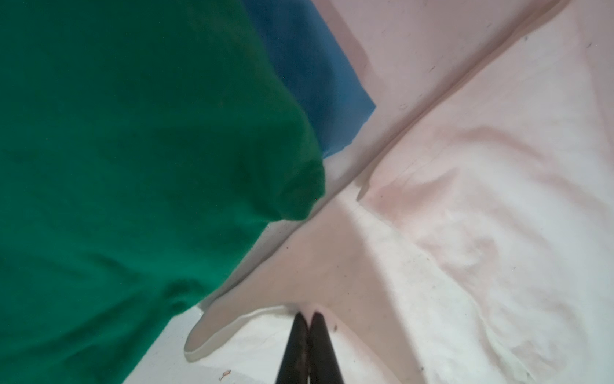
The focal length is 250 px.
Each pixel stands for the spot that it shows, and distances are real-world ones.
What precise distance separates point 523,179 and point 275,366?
0.191 m

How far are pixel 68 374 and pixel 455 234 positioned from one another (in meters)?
0.197

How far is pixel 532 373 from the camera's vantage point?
208 mm

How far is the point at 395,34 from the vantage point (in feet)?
0.371

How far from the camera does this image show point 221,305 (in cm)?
14.5

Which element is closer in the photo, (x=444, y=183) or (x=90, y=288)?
(x=90, y=288)

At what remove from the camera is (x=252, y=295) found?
0.481ft

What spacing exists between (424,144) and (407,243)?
0.185 ft

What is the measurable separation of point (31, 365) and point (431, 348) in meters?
0.218

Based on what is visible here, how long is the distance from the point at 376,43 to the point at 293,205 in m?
0.082

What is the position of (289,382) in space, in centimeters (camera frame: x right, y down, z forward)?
(-0.4, 4.5, 6.3)

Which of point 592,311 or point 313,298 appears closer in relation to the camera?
point 313,298

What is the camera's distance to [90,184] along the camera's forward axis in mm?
66

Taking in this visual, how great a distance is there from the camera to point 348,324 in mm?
165

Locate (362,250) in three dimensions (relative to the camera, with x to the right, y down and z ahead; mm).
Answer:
(33, 33, 148)

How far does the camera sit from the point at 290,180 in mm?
86

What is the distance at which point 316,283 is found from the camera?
0.151m

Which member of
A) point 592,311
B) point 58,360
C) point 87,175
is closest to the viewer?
point 87,175

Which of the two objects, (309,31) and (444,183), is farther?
(444,183)

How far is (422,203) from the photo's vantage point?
140mm

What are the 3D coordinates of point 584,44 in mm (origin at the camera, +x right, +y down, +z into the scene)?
(144, -71, 127)

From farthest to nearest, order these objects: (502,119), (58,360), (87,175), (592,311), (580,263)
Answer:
(592,311) > (580,263) > (502,119) > (58,360) > (87,175)

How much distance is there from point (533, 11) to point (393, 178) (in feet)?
0.325
